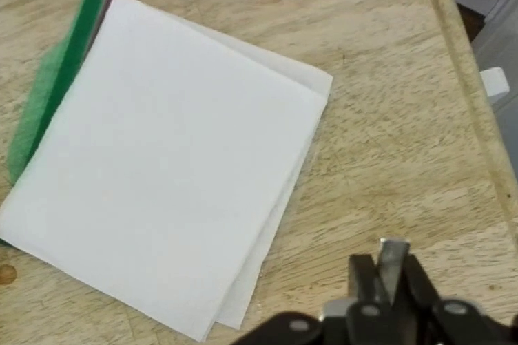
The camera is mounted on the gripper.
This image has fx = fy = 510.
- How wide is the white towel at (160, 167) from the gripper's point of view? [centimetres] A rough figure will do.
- around 15 centimetres
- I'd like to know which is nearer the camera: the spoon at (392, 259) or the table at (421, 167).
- the spoon
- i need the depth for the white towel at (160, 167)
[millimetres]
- around 303 millimetres
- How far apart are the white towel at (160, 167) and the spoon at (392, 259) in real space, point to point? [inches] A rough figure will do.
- around 7 inches
